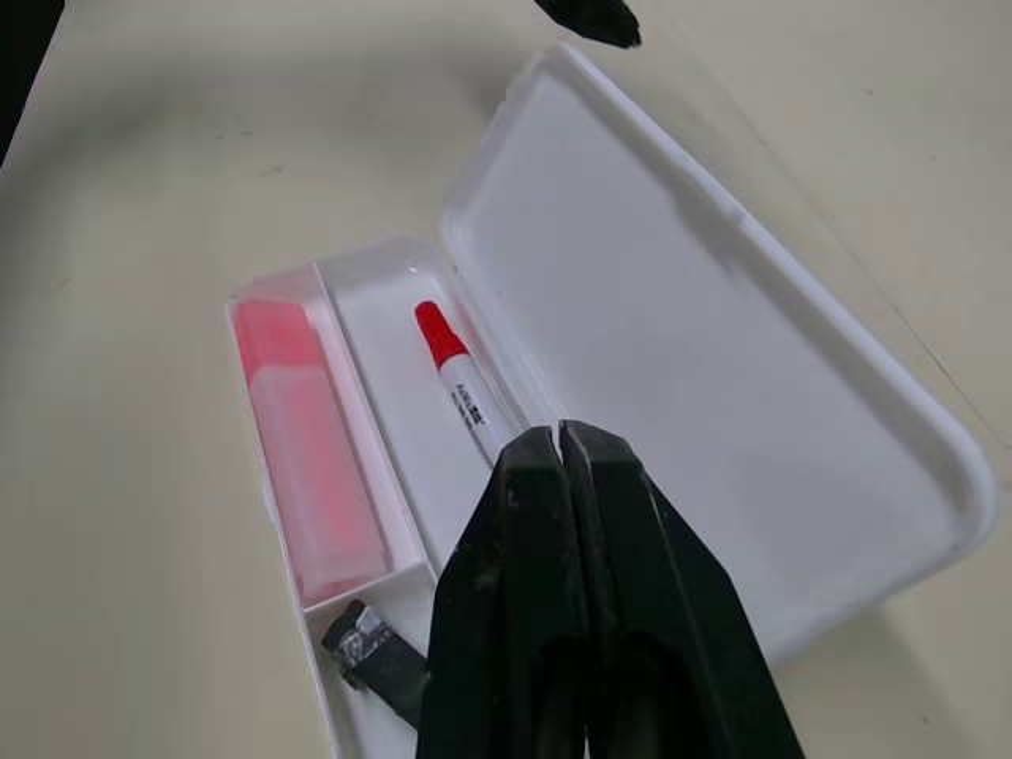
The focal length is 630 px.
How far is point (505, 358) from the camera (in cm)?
22.7
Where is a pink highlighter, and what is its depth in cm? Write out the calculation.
Pixel: (328, 522)
Edges: (265, 456), (346, 434)
Size in the image = sqrt((346 - 265)**2 + (456 - 434)**2) = 84 px
Actual size ~ 2.6 cm
Distance = focal length * actual size / size in the image = 630 * 2.6 / 84 = 19.5 cm
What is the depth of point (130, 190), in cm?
29.5
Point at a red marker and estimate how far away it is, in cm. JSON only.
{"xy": [486, 422], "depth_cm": 21.3}
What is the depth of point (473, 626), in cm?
6.2
